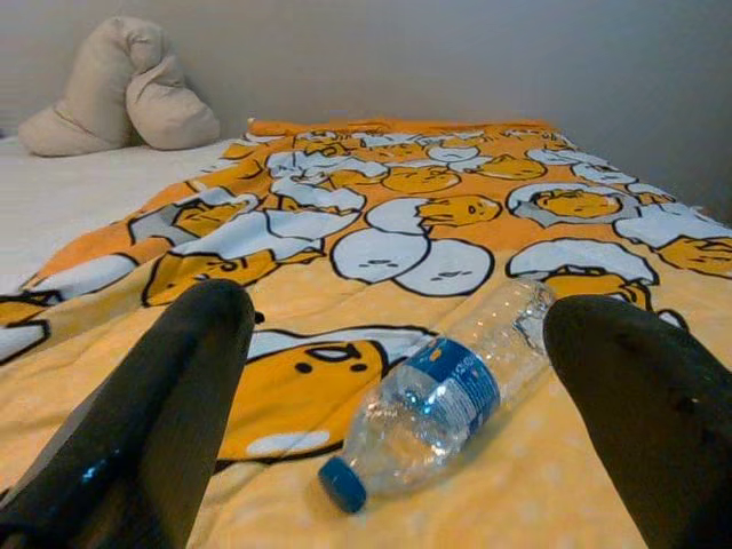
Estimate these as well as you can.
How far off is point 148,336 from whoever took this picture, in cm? Approximately 7.4 centimetres
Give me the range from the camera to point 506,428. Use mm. Approximately 291 millimetres
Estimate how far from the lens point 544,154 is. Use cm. Approximately 92.1 centimetres
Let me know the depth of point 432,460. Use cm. Approximately 26.2 centimetres
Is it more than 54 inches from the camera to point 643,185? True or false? False
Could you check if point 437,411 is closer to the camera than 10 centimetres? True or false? False
